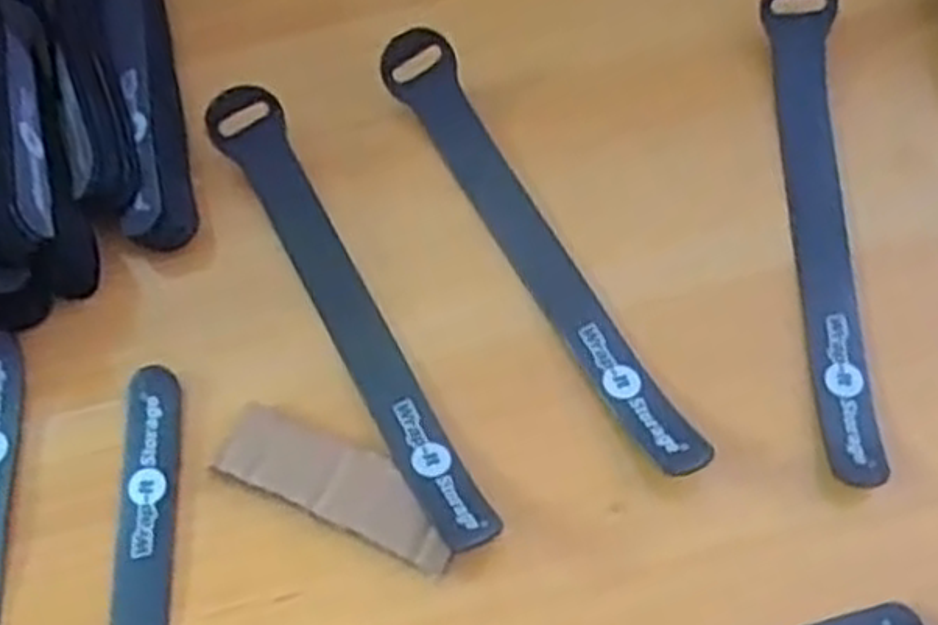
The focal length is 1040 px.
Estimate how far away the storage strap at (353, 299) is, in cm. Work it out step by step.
Endpoints: (229, 89), (471, 550)
Real size ≈ 18.4 cm
Size in the image = sqrt((471 - 229)^2 + (550 - 89)^2) = 521 px
Distance from the camera = focal length * real size / size in the image = 1040 * 18.4 / 521 = 36.7 cm
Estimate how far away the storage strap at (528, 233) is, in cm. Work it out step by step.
Endpoints: (397, 33), (690, 472)
Real size ≈ 19.1 cm
Size in the image = sqrt((690 - 397)^2 + (472 - 33)^2) = 528 px
Distance from the camera = focal length * real size / size in the image = 1040 * 19.1 / 528 = 37.6 cm
